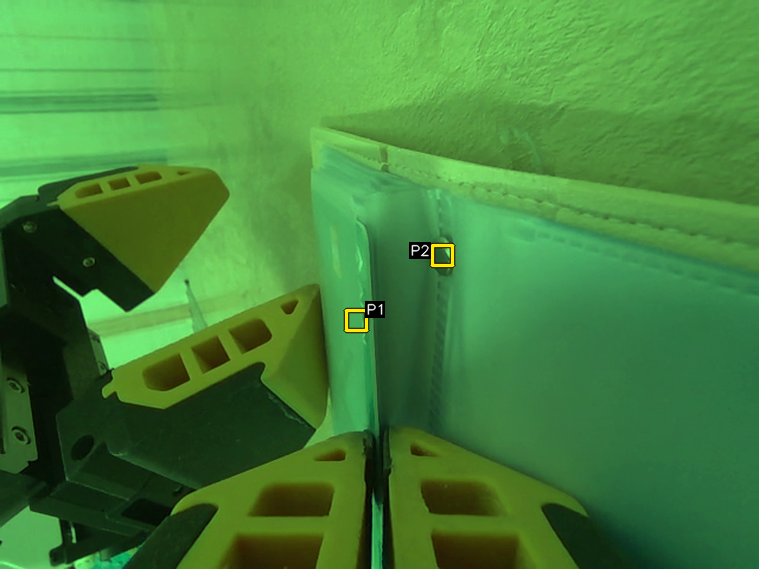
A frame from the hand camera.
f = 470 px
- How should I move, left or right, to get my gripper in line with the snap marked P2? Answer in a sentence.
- The lateral correction needed for the snap marked P2 is to the right.
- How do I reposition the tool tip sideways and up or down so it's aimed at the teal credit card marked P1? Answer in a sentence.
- In the wrist camera view, aligning the jaws with the teal credit card marked P1 takes a move of 0.2 inches left and 0.7 inches up.
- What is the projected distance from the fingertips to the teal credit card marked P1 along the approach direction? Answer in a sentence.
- Looking down the gripper's axis, the fingertips are behind the teal credit card marked P1 by 0.7 inches.
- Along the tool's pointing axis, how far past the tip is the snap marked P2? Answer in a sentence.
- For the fingertips to be even with the snap marked P2, the arm must advance 0.7 inches.
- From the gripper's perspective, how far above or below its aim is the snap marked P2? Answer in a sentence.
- Measured in the wrist cam image, the snap marked P2's vertical distance from the end effector's aim line is 1.4 inches up.
